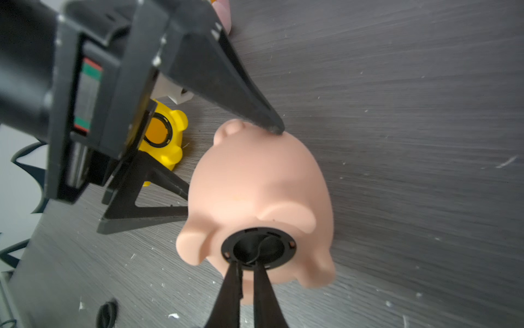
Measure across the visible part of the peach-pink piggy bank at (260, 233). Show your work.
True size ≈ 10.8 cm
Edge pixels: (244, 303), (286, 132)
Size in pixels = √((286 - 244)² + (303 - 132)²) = 176 px
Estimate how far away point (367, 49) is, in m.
0.211
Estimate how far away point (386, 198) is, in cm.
16.1
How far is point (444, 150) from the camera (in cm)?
15.3
